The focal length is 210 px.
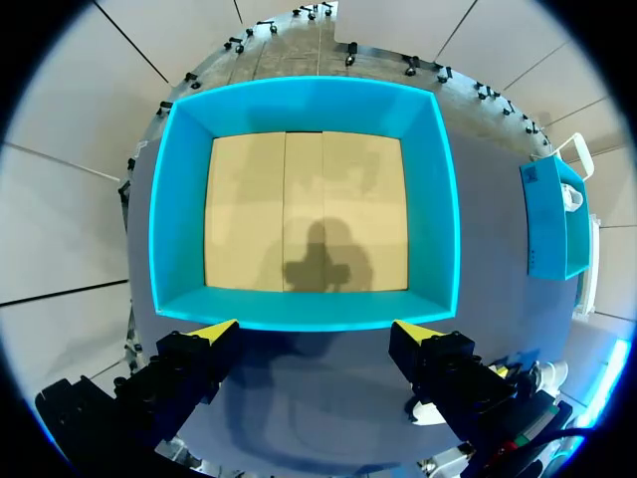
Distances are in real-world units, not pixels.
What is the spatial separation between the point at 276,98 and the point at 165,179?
191 mm

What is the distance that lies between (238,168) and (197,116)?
0.125m

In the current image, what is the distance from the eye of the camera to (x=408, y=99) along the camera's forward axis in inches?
8.79

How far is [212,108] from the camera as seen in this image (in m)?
0.243

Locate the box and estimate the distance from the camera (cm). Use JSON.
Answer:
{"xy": [300, 311], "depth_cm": 24.7}

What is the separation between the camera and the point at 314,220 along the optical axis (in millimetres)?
341

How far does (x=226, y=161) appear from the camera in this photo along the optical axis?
33.9 centimetres

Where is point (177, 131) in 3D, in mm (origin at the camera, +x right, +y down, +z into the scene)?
(-203, -163, 225)

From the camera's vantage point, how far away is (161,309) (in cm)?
20.2

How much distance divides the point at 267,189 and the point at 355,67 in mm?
1527

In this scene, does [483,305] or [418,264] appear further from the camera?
[483,305]

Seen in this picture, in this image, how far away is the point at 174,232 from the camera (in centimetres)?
25.1

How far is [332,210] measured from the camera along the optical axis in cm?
34.1

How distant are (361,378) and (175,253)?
1.289 feet

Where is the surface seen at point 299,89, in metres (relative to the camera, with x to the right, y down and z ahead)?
(-0.024, -0.207, 0.226)

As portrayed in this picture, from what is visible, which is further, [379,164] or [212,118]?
[379,164]

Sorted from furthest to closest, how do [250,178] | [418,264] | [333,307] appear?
1. [250,178]
2. [418,264]
3. [333,307]

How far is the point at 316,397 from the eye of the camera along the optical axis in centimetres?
34.3
